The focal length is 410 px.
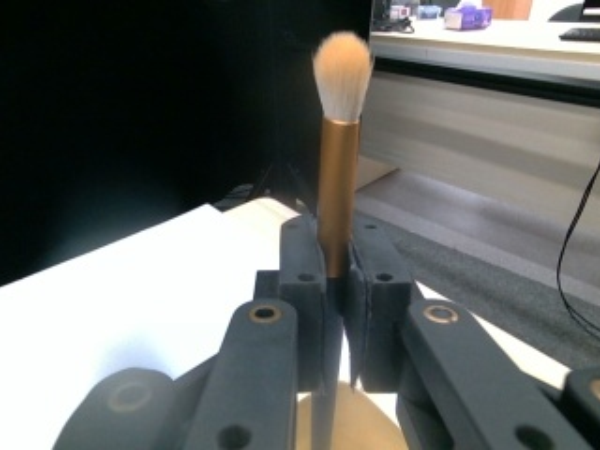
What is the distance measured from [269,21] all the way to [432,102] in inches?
27.83

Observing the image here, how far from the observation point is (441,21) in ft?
5.426

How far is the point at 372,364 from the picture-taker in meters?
0.080

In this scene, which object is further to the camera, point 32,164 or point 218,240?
point 32,164

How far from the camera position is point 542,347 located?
117.4cm

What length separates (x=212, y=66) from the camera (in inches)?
35.81

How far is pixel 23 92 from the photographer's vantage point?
69.2 centimetres

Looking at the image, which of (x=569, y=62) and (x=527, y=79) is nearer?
(x=527, y=79)

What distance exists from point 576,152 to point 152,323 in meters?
1.238

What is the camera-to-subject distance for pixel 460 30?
1.467 m

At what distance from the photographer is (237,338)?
6.1 centimetres

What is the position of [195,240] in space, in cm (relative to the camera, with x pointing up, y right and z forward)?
(-2.0, -13.1, 50.9)

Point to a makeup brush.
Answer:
(338, 160)

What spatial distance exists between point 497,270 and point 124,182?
1253 mm

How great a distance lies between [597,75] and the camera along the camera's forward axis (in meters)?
0.999

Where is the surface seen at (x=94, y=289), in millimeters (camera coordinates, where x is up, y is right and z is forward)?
(-71, -224, 439)

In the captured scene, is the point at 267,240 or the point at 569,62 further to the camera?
the point at 569,62

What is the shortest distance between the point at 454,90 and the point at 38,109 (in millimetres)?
1194
